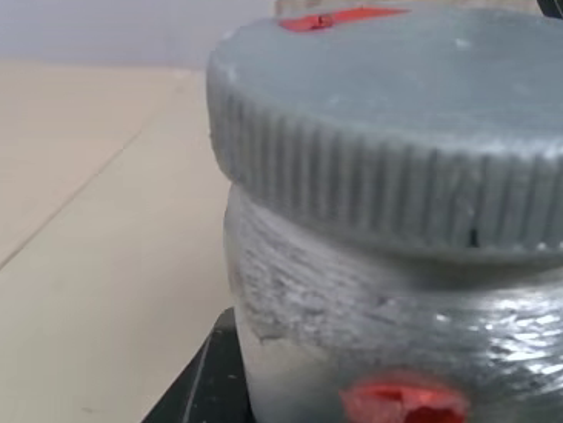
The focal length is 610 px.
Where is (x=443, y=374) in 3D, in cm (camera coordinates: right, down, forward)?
(1.4, 1.4, 5.2)

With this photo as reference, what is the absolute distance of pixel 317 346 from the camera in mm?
55

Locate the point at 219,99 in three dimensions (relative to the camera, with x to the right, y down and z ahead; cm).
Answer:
(-0.6, -1.0, 5.9)

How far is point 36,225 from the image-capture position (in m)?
0.352

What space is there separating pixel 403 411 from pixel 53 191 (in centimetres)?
37.5

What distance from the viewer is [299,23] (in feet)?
0.236

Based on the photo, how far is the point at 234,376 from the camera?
69 mm

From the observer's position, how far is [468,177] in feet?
0.158

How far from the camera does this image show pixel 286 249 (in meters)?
0.056

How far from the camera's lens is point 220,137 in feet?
0.194

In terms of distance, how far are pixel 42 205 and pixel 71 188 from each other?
24 millimetres

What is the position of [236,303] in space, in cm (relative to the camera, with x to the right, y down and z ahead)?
(-0.5, 1.0, 6.3)

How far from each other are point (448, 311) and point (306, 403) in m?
0.017

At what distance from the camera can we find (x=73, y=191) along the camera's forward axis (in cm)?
39.2

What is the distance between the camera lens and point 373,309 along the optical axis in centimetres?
5.3

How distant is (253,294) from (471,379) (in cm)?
2.2

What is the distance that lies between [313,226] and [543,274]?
0.066 feet
